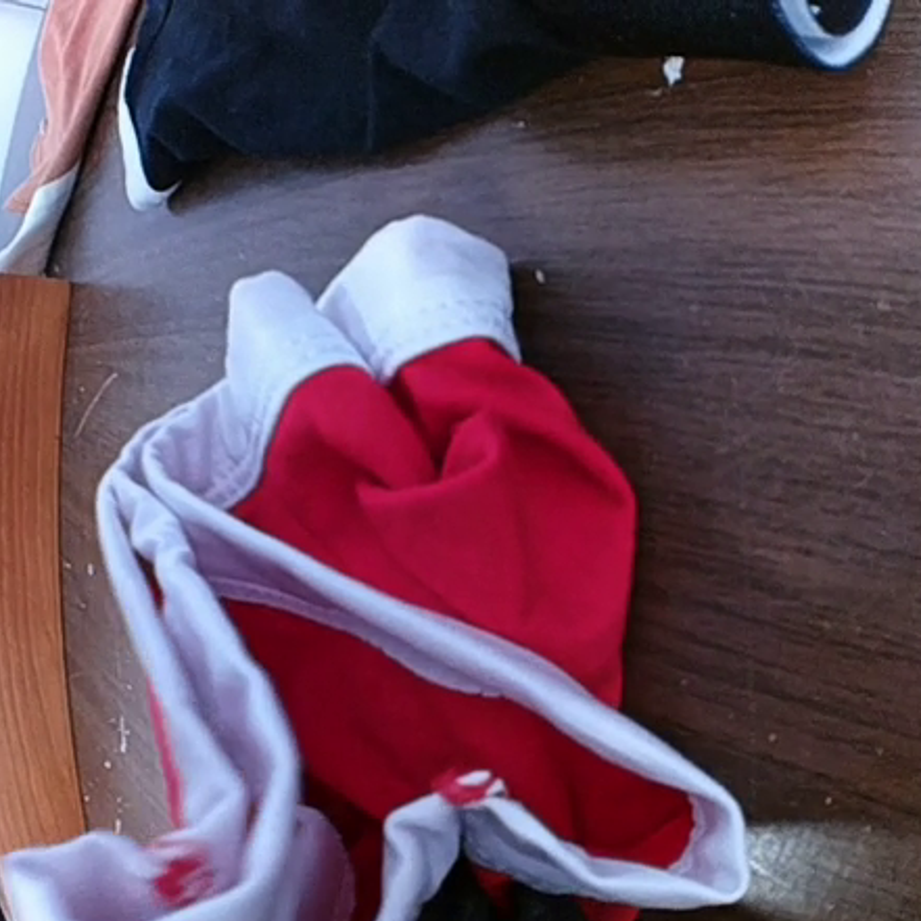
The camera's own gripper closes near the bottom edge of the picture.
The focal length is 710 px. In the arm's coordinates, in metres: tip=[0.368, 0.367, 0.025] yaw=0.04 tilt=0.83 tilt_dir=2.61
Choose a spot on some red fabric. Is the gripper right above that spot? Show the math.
Red fabric: pixel (450, 485)
Going straight down, the gripper lands at: (550, 849)
Error right in the picture ≈ 0.005 m, after correcting for the viewing angle (in raw pixels, the point is left of the landing spot)
Error up in the picture ≈ 0.056 m
Picture right, in the arm's axes = (cos(yaw), sin(yaw)) = (cos(0.04), sin(0.04)) = (0.999, 0.040)
Picture up, in the arm's axes = (-sin(yaw), cos(yaw)) = (-0.040, 0.999)
Move = error right × picture right + error up × picture up = 0.005 × (0.999, 0.040) + 0.056 × (-0.040, 0.999) = (0.003, 0.056) m
Target = tip + move = (0.368, 0.367) + (0.003, 0.056) = (0.371, 0.423) m
Distance to move = √(0.003² + 0.056²) = 0.056 m
Lined up (within 0.02 m)? 0.056 ≥ 0.02, so no
